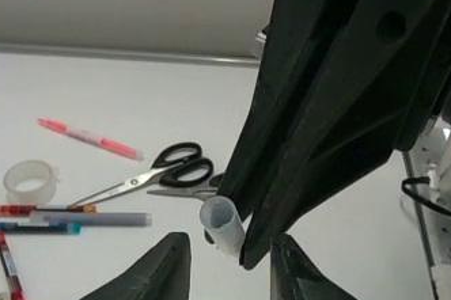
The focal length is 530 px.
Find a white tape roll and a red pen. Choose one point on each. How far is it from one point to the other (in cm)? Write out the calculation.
White tape roll: at (31, 179), depth ≈ 56.6 cm
Red pen: at (16, 292), depth ≈ 46.5 cm
Gap across the image ≈ 10.4 cm
Depth gap = 56.6 − 46.5 = 10.1 cm
Distance = √(gap across the image² + depth gap²) = √(10.4² + 10.1²) = 14.5 cm
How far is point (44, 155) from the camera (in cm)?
59.4
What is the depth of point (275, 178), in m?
0.16
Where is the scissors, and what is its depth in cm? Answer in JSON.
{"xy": [182, 159], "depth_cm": 59.1}
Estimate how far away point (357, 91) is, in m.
0.15
